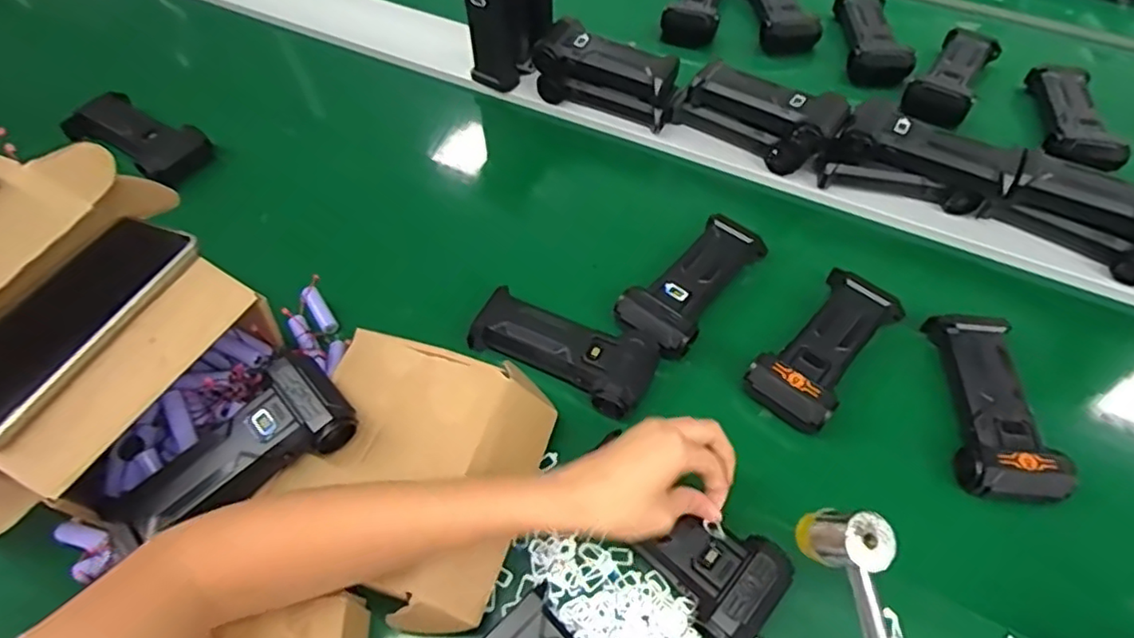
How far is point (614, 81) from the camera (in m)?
0.69
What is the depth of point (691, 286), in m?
0.57
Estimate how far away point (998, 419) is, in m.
0.49
